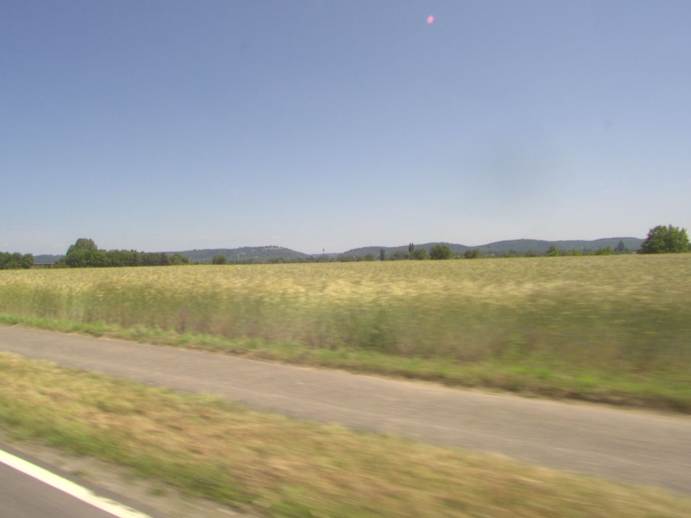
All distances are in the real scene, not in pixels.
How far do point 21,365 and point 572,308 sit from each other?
897 centimetres

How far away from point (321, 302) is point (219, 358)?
3306 mm

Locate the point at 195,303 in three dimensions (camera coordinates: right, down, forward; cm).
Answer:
(-411, 116, 1331)

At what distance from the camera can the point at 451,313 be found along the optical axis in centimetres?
956

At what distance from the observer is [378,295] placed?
1099 cm

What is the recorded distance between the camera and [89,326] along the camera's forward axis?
1244 centimetres

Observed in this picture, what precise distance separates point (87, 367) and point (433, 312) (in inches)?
252

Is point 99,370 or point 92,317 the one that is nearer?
point 99,370

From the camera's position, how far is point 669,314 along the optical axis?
7991 mm

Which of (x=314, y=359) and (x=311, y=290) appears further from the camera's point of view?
(x=311, y=290)

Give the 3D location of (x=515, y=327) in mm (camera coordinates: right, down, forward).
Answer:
(2843, 1123, 8863)

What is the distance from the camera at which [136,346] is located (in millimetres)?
10098

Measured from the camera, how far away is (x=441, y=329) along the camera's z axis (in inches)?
380

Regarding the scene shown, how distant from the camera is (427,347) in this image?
9450 millimetres

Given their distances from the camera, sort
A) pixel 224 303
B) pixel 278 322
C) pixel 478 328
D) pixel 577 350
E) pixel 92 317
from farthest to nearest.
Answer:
pixel 92 317 → pixel 224 303 → pixel 278 322 → pixel 478 328 → pixel 577 350

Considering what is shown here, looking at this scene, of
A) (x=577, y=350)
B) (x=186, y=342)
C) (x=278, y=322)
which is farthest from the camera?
(x=278, y=322)

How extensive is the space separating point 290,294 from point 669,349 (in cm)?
720

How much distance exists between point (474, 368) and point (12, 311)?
53.3 ft

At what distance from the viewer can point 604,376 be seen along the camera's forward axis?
23.2 ft

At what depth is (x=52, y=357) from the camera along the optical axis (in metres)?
8.51

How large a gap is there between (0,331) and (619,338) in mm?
14088

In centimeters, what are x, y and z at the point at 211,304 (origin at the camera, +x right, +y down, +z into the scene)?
(-349, 113, 1273)
